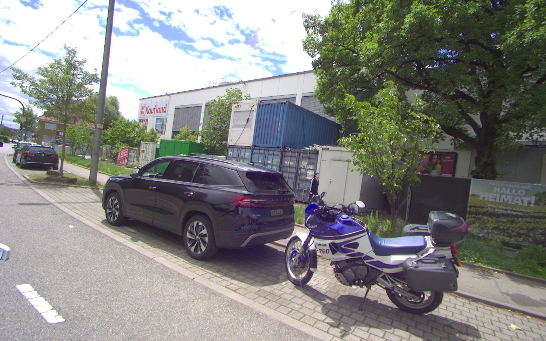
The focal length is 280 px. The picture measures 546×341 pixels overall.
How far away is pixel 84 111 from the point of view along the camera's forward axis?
44.7 ft

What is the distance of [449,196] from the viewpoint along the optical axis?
32.1ft

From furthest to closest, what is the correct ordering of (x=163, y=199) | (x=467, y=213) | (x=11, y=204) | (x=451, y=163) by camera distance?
(x=451, y=163)
(x=467, y=213)
(x=11, y=204)
(x=163, y=199)

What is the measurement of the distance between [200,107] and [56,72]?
26.8m

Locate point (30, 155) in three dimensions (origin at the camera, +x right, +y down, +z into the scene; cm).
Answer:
(-1423, -125, 1638)

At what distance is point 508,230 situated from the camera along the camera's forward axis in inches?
343

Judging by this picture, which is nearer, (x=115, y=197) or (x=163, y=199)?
(x=163, y=199)

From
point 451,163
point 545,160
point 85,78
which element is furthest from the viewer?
point 451,163

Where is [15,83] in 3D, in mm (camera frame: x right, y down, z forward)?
(-10629, -3761, 11524)

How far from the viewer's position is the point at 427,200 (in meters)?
10.2

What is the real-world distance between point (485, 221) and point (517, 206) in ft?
3.05

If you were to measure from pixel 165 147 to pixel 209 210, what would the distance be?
2189cm

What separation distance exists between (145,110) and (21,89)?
40.1 m

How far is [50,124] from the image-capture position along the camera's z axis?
6461 centimetres

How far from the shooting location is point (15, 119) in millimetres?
30084

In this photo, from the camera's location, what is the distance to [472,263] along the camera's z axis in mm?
5899

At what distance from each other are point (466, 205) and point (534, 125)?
10.8 ft

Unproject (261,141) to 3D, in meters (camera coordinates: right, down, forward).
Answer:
(-0.76, -2.14, 16.84)

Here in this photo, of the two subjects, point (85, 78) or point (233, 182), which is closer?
point (233, 182)

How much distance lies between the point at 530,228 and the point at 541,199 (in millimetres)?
899

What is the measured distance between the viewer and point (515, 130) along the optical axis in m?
7.48

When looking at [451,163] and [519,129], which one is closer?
[519,129]

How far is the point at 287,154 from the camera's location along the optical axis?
1539 cm
